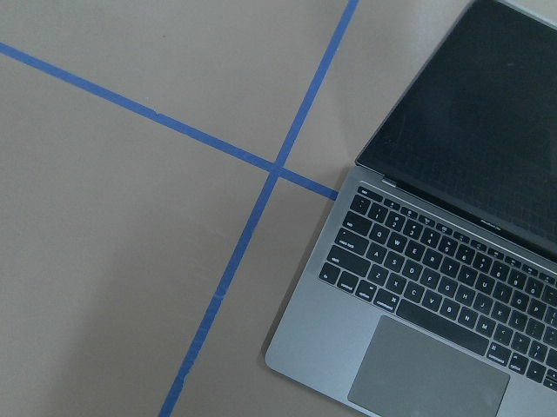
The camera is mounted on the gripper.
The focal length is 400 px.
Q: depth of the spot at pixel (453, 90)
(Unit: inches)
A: 11.1 in
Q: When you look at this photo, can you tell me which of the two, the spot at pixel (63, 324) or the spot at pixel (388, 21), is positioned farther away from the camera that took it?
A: The spot at pixel (388, 21)
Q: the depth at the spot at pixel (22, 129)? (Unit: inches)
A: 15.7 in
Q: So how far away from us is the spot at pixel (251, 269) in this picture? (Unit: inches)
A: 15.5 in
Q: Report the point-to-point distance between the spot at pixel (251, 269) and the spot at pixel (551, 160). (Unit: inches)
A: 10.6 in
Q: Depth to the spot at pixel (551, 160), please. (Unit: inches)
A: 12.2 in
